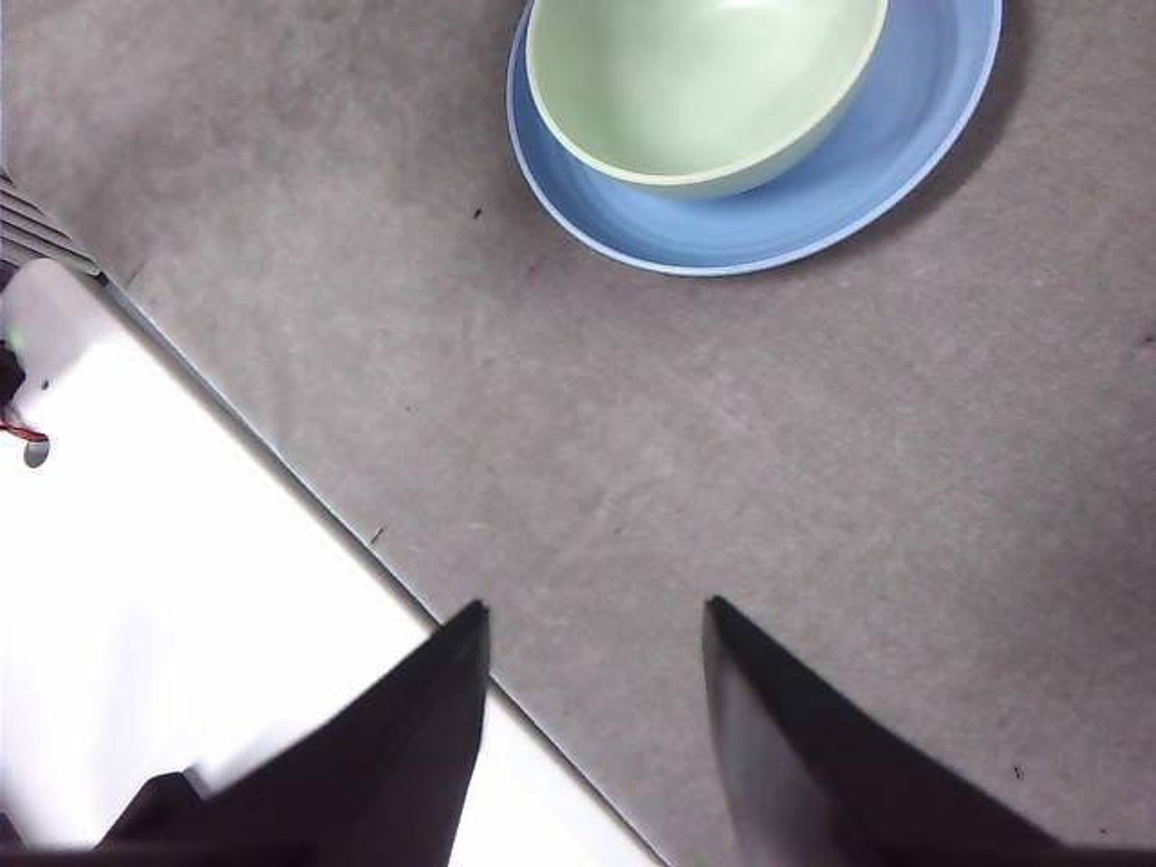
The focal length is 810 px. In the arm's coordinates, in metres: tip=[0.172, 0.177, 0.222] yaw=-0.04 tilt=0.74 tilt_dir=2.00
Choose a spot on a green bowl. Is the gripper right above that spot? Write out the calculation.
Green bowl: at (689, 98)
Where the gripper would land: (792, 649)
Offset right in the image ≈ -0.029 m
Offset up in the image ≈ 0.232 m
Image right, in the arm's axes = (cos(yaw), sin(yaw)) = (cos(-0.04), sin(-0.04)) = (0.999, -0.040)
Image up, in the arm's axes = (-sin(yaw), cos(yaw)) = (0.040, 0.999)
Move = offset right × image right + offset up × image up = -0.029 × (0.999, -0.040) + 0.232 × (0.040, 0.999) = (-0.020, 0.233) m
New position = tip + move = (0.172, 0.177) + (-0.020, 0.233) = (0.152, 0.410) m
Distance to move = √((-0.020)² + 0.233²) = 0.234 m
Lined up (within 0.02 m)? 0.234 ≥ 0.02, so no
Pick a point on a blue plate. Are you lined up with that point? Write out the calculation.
Blue plate: at (932, 62)
Where the gripper would land: (792, 649)
Offset right in the image ≈ 0.067 m
Offset up in the image ≈ 0.218 m
Image right, in the arm's axes = (cos(yaw), sin(yaw)) = (cos(-0.04), sin(-0.04)) = (0.999, -0.040)
Image up, in the arm's axes = (-sin(yaw), cos(yaw)) = (0.040, 0.999)
Move = offset right × image right + offset up × image up = 0.067 × (0.999, -0.040) + 0.218 × (0.040, 0.999) = (0.076, 0.215) m
New position = tip + move = (0.172, 0.177) + (0.076, 0.215) = (0.248, 0.392) m
Distance to move = √(0.076² + 0.215²) = 0.228 m
Lined up (within 0.02 m)? 0.228 ≥ 0.02, so no
